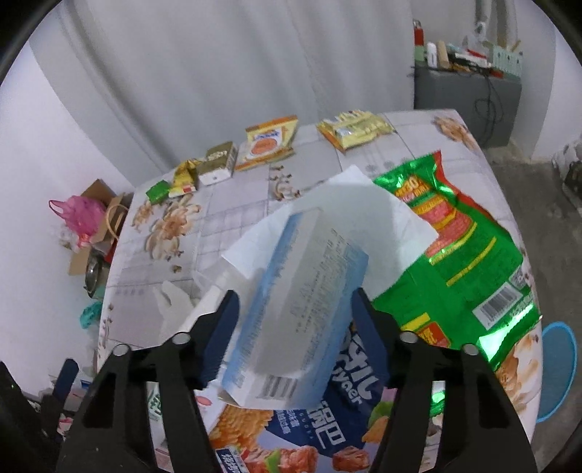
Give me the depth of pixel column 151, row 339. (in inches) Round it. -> It's 9 in away.
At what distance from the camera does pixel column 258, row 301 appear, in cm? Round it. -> Close to 13 cm.
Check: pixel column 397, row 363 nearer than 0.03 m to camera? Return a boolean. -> False
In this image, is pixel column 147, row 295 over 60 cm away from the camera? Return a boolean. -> False
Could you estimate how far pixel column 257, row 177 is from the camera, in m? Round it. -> Its depth is about 0.32 m.
